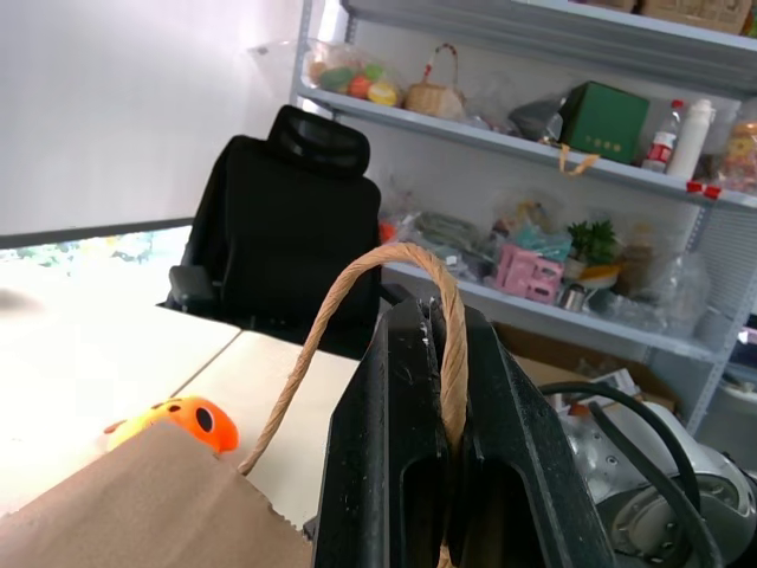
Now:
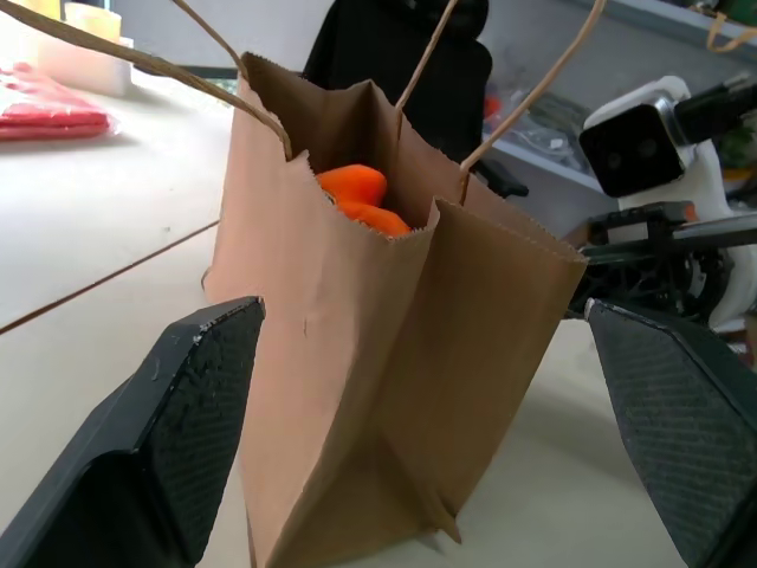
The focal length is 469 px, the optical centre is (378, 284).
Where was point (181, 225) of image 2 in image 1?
[24, 496]
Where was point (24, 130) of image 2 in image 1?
out of view
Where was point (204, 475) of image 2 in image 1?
on the gripper
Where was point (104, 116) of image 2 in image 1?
out of view
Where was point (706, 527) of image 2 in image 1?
on the gripper
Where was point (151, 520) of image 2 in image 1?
on the gripper
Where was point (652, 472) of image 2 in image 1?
on the gripper
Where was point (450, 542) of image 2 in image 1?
out of view
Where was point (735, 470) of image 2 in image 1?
on the gripper
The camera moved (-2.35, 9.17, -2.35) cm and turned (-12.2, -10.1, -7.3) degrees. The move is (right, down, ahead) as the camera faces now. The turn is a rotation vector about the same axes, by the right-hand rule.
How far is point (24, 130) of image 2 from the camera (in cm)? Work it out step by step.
Same point in image 1: out of view, so can't triangulate
Depth ≈ 41.2 cm
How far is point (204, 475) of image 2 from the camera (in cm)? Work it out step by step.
Same point in image 1: it moves with the camera, so can't triangulate
Depth ≈ 7.0 cm
